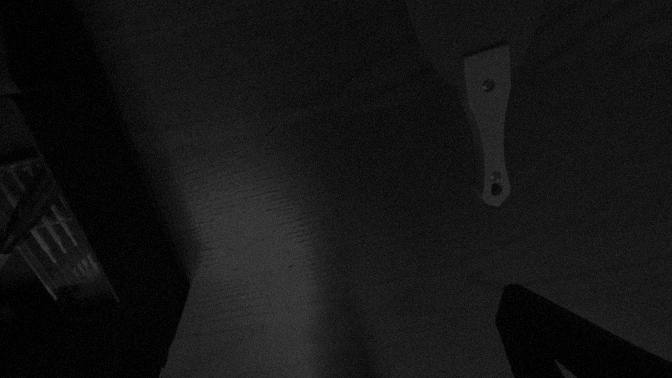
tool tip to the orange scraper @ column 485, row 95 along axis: 7.1 inches
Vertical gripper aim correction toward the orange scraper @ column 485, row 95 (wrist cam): up
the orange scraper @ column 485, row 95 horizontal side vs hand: right
